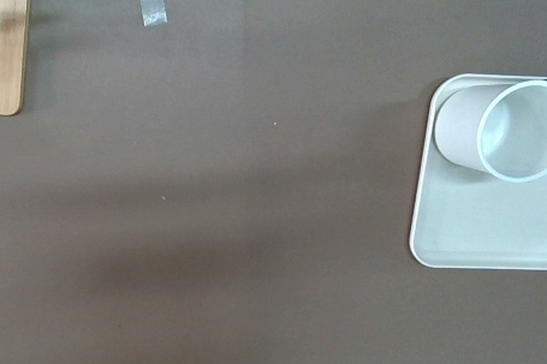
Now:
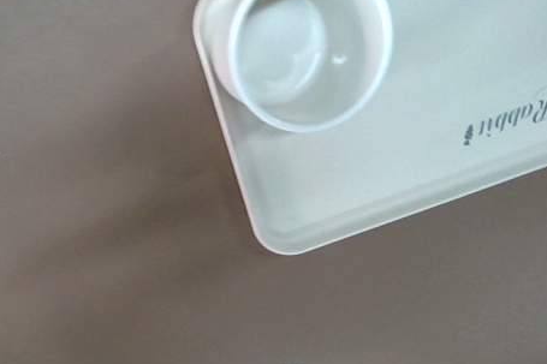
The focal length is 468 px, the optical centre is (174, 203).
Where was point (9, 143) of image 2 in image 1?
[287, 117]
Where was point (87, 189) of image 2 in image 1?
[319, 167]
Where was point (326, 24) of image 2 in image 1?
[509, 123]
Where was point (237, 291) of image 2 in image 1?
[377, 278]
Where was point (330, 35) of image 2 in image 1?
[509, 131]
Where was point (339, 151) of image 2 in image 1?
[483, 208]
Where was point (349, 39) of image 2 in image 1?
[528, 136]
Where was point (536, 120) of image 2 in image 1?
out of view
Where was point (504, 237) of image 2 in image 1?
out of view
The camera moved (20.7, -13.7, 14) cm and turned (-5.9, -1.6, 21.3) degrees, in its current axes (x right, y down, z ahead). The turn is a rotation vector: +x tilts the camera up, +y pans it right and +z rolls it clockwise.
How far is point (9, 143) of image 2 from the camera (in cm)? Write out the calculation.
In image 1: (287, 117)
Lens distortion: small
With the camera's turn undone = (287, 117) rotated by (5.9, 1.6, -21.3) degrees = (255, 27)
Disparity in x = 255 - 9 = 246 px
Pixels from centre = 255 - 174 = 81 px
Depth = (focal length * move right - pixels from centre * move ahead) / disparity = (468 * 20.7 - 81 * 14) / 246 = (9687.6 - 1134) / 246 = 8553.6 / 246 = 34.8 cm
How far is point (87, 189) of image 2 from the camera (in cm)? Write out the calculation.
In image 1: (319, 167)
Lens distortion: small
With the camera's turn undone = (319, 167) rotated by (5.9, 1.6, -21.3) degrees = (303, 64)
Disparity in x = 303 - 87 = 216 px
Pixels from centre = 303 - 174 = 129 px
Depth = (focal length * move right - pixels from centre * move ahead) / disparity = (468 * 20.7 - 129 * 14) / 216 = (9687.6 - 1806) / 216 = 7881.6 / 216 = 36.5 cm
